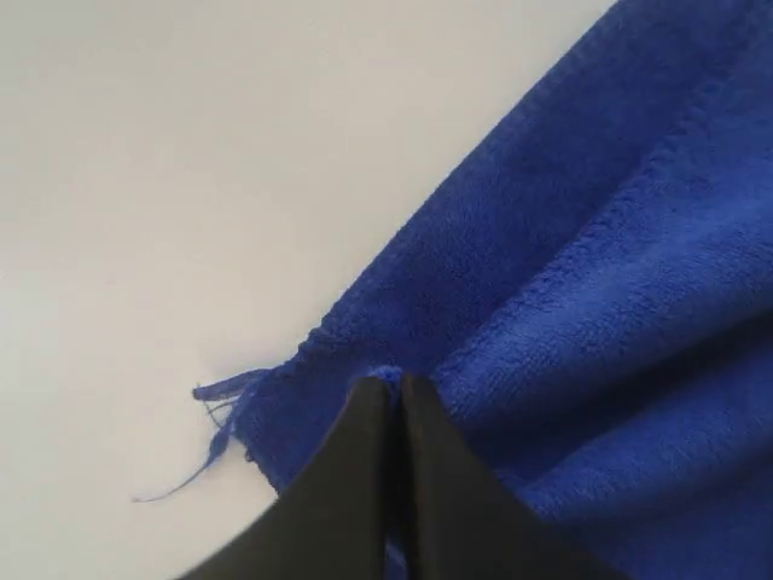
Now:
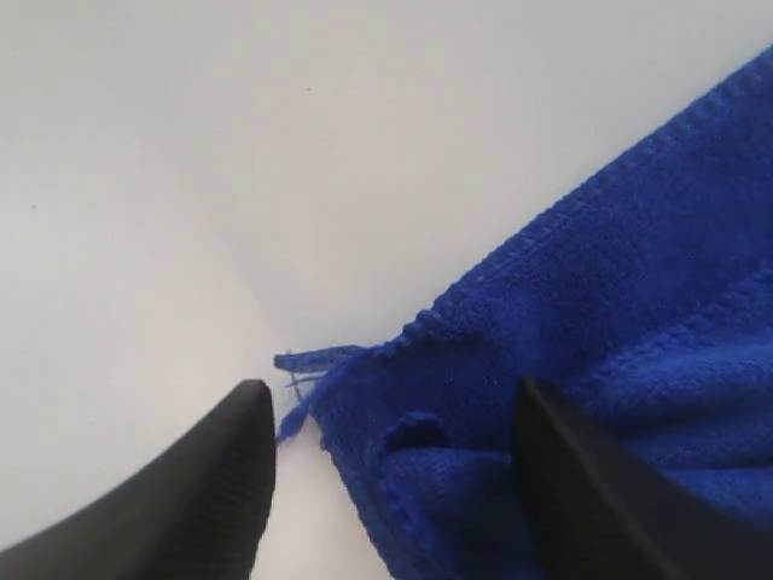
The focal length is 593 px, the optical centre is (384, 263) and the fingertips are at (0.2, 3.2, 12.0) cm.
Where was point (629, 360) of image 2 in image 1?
[485, 337]
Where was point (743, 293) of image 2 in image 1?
[568, 257]
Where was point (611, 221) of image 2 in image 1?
[450, 227]
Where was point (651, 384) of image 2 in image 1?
[506, 355]
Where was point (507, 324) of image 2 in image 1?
[384, 327]
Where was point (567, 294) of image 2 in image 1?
[429, 293]
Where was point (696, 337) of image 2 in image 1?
[538, 300]
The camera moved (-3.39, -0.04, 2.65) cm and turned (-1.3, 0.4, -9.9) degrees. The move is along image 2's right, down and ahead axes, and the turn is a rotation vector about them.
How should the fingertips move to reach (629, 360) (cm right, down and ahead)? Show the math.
In image 1: (485, 337)
Lens distortion: small
With the camera's turn undone = (485, 337) rotated by (1.3, -0.4, 9.9) degrees = (467, 339)
Parallax in x = 467 - 629 = -162 px
Pixels from centre = 467 - 384 = 83 px
Depth = (focal length × move right - pixels from centre × move ahead) / parallax = (593 × (-3.39) - 83 × 2.65) / (-162) = (-2010.27 - 219.95) / (-162) = -2230.22 / (-162) = 13.8 cm
Right of the camera = (x - centre x) × depth / focal length = (629 - 384) × 13.8 / 593 = 5.7 cm
Down from the camera = (y - centre y) × depth / focal length = (360 - 263) × 13.8 / 593 = 2.3 cm
From the fingertips = (right, down, depth) - fingertips = (5.7, 2.3, 13.8) - (0.2, 3.2, 12.0) = (5.5, -0.9, 1.8) cm
Would closing now pinch that exact spot? no
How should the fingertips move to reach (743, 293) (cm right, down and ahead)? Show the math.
In image 1: (568, 257)
Lens distortion: small
With the camera's turn undone = (568, 257) rotated by (1.3, -0.4, 9.9) degrees = (563, 275)
Parallax in x = 563 - 743 = -180 px
Pixels from centre = 563 - 384 = 179 px
Depth = (focal length × move right - pixels from centre × move ahead) / parallax = (593 × (-3.39) - 179 × 2.65) / (-180) = (-2010.27 - 474.35) / (-180) = -2484.62 / (-180) = 13.8 cm
Right of the camera ≈ 8.2 cm
Down from the camera ≈ 0.7 cm
From the fingertips = (right, down, depth) - fingertips = (8.2, 0.7, 13.8) - (0.2, 3.2, 12.0) = (8.0, -2.5, 1.8) cm
Would closing now pinch that exact spot? no
